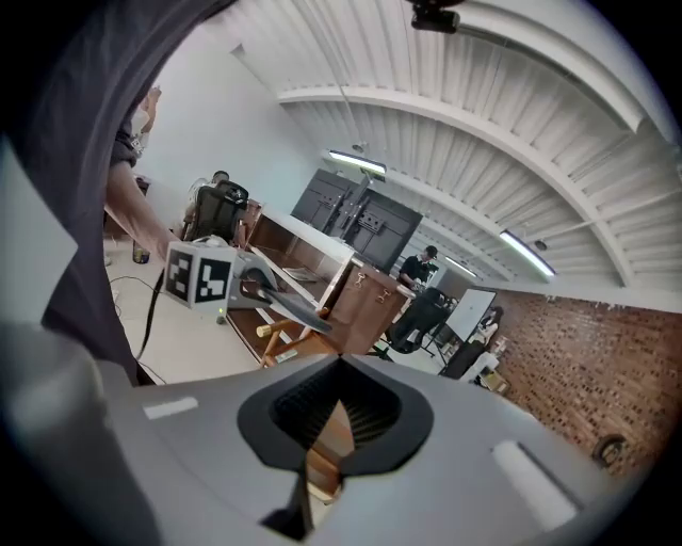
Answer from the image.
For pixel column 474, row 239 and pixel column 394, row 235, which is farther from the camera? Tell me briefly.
Probably pixel column 474, row 239.
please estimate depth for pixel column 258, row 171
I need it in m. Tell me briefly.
Roughly 2.31 meters.
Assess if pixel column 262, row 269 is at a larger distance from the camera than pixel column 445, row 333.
No
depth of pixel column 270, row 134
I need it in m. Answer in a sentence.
That's 2.09 meters.
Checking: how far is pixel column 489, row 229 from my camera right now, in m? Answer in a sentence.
It's roughly 2.18 meters from the lens.
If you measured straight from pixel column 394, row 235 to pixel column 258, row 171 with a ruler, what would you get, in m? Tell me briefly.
About 2.57 meters apart.
